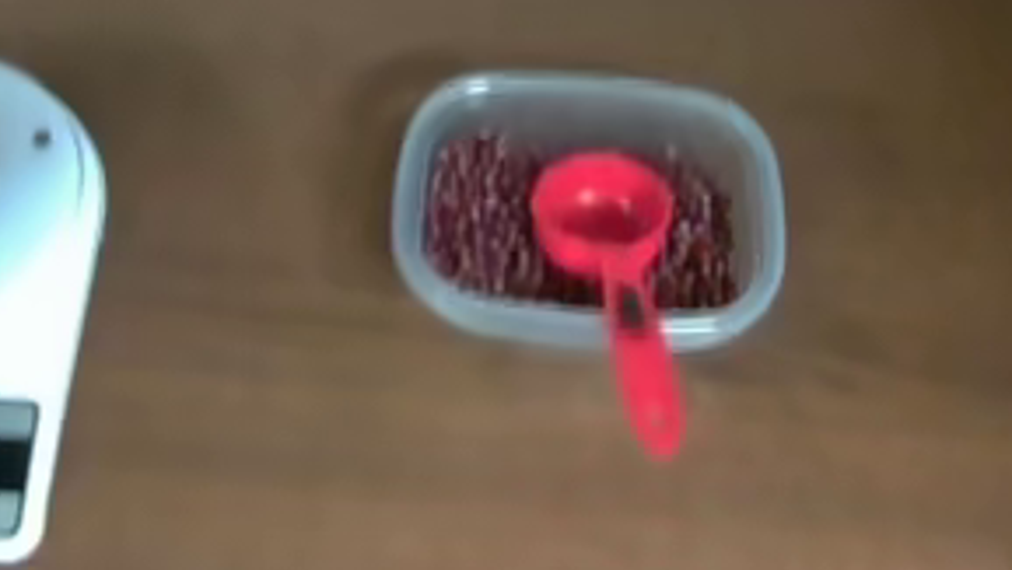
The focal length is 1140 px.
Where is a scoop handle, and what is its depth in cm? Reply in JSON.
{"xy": [649, 379], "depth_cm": 41.4}
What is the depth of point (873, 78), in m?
0.60
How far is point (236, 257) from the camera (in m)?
0.53
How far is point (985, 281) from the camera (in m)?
0.55
